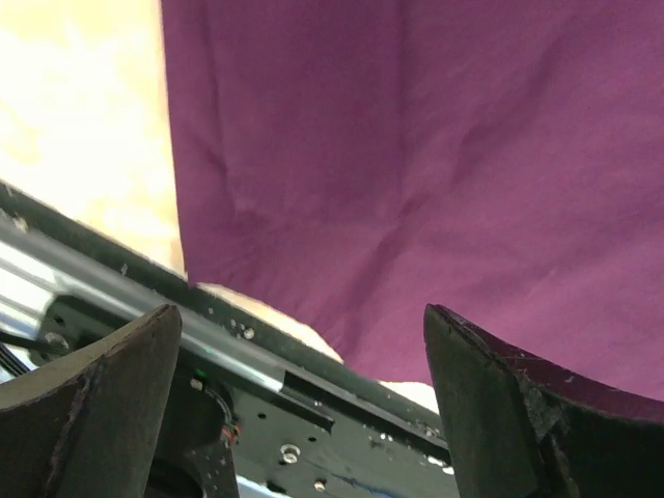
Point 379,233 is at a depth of 8.5 inches.
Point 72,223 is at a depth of 9.4 inches.
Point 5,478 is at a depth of 2.3 inches.
